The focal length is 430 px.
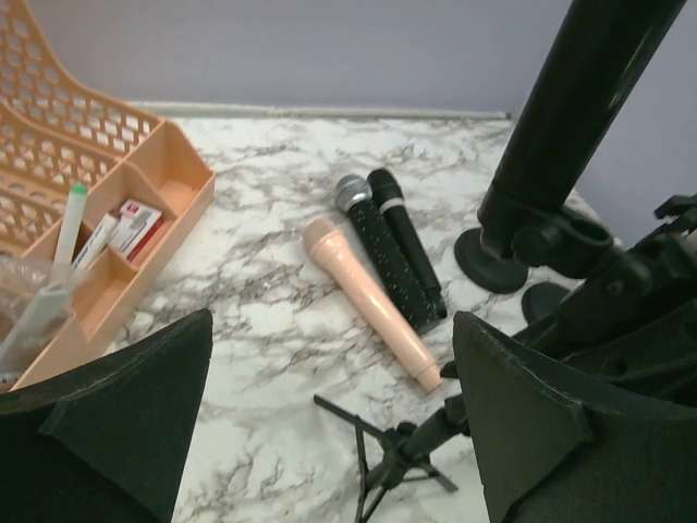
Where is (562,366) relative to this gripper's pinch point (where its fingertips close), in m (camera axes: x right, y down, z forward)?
(0.054, 0.004, -0.054)

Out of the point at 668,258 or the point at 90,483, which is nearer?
the point at 90,483

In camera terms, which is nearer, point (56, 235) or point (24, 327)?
point (24, 327)

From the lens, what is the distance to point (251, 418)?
39.1 centimetres

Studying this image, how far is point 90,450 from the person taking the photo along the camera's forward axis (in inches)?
3.12

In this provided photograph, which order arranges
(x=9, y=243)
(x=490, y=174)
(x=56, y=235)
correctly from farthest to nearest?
(x=490, y=174)
(x=9, y=243)
(x=56, y=235)

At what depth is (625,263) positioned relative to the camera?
191 mm

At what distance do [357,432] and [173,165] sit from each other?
36.9 cm

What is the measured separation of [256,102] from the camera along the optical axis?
0.69 m

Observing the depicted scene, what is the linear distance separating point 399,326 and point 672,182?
57.7 cm

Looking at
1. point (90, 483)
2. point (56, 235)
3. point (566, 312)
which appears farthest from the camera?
point (56, 235)

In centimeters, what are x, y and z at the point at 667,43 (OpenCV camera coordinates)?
(50.9, -36.1, 68.3)

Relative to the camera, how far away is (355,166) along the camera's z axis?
26.09 inches

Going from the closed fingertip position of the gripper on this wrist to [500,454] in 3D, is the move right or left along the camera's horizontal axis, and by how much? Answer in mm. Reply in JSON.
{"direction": "right", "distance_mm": 42}

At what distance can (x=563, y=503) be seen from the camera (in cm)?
7.4

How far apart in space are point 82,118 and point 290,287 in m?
0.32

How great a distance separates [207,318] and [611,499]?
121 millimetres

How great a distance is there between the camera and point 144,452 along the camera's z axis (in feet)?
0.32

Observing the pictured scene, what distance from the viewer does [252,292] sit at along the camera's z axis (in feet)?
1.55

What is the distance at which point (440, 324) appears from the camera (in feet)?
1.72

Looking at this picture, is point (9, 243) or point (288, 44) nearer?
point (9, 243)

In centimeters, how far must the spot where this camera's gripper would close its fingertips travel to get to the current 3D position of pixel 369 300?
32.5

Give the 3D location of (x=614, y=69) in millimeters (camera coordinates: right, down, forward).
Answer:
(100, -75, 161)

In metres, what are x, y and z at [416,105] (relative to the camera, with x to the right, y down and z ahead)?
(0.125, -0.314, 0.827)

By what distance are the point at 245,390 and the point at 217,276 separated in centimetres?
13.4

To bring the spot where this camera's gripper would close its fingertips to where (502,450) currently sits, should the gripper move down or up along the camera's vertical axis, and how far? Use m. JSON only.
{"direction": "down", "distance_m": 0.025}

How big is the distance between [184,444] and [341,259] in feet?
1.22
